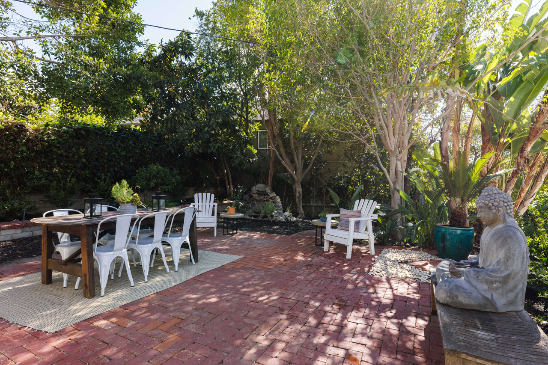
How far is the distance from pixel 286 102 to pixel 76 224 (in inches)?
259

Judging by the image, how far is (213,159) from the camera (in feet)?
37.2

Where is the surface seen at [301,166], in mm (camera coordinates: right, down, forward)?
(910, -530, 10266)

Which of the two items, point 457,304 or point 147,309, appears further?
point 147,309

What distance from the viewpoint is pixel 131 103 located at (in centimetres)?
795

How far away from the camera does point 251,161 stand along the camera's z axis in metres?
10.7

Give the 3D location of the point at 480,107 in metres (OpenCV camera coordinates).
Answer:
(3.80, -1.38, 5.63)

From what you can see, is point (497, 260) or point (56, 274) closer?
point (497, 260)

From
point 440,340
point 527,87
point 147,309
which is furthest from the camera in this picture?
point 527,87

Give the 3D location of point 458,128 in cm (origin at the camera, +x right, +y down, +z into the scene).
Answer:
(373, -109, 621)

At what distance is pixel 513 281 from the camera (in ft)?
7.12

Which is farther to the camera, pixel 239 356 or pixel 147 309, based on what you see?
pixel 147 309

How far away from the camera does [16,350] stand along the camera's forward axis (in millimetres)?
2500

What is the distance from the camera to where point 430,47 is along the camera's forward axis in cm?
551

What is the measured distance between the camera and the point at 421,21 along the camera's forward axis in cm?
549

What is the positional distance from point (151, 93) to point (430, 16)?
7006mm

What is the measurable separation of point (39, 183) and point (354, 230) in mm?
6669

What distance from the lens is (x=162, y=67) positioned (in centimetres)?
926

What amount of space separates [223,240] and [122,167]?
385 cm

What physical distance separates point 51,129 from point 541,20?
9.65 meters

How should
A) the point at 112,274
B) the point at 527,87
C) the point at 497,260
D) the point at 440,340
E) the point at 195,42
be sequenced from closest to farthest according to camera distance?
the point at 497,260, the point at 440,340, the point at 112,274, the point at 527,87, the point at 195,42

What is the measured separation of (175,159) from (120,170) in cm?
218

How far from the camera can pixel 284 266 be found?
492 centimetres
